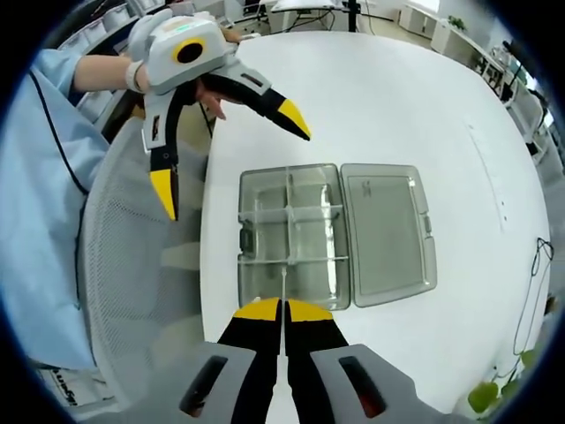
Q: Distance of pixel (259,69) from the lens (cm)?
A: Roughly 35.1 cm.
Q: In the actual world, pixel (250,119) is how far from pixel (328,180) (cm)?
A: 18.6 cm or so.
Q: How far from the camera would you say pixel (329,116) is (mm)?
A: Depth: 278 mm.
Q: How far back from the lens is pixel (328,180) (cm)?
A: 23.6 cm, roughly.
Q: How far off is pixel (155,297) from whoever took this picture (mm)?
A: 221 mm.
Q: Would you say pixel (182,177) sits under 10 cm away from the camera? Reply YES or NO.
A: NO
